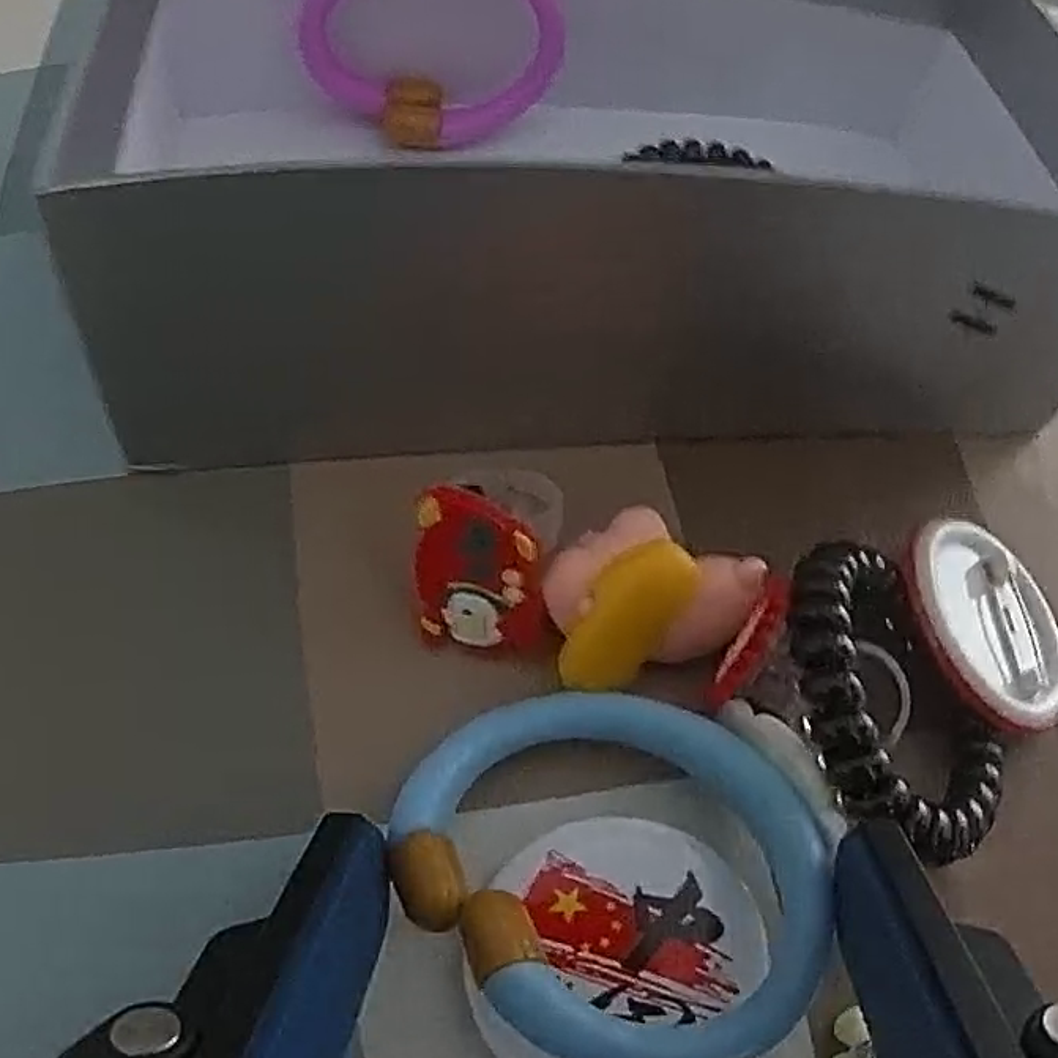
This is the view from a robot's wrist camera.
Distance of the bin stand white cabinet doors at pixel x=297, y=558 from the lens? Can't see any bin stand white cabinet doors.
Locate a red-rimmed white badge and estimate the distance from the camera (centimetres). x=986, y=622, 15.9 centimetres
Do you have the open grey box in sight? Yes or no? Yes.
